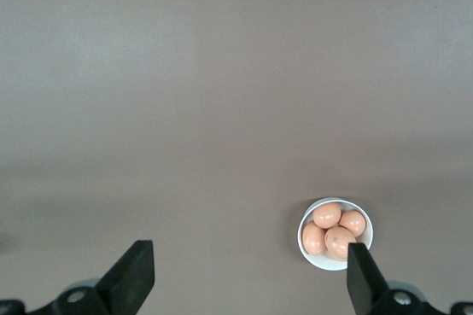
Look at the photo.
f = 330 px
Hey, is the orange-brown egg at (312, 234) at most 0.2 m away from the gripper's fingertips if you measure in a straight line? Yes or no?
No.

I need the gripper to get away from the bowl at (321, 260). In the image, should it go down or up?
Up.

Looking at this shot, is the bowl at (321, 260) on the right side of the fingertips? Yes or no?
Yes.

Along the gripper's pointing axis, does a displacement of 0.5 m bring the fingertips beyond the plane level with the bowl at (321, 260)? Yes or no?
Yes.

